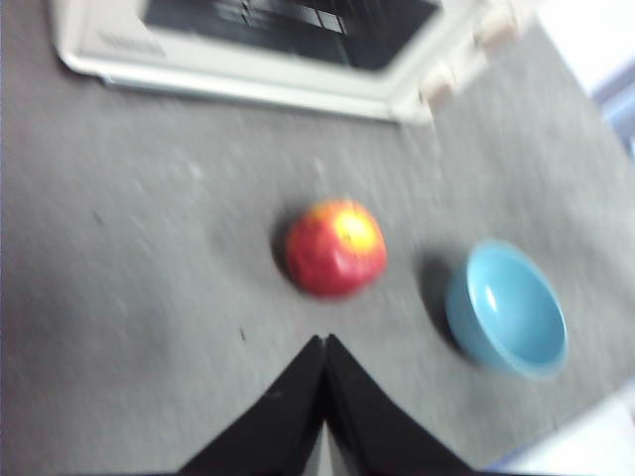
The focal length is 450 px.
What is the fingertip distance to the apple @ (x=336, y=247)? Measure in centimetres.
roughly 20.0 centimetres

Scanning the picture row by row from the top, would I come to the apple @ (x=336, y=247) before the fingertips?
yes

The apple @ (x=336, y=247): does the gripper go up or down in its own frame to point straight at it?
down

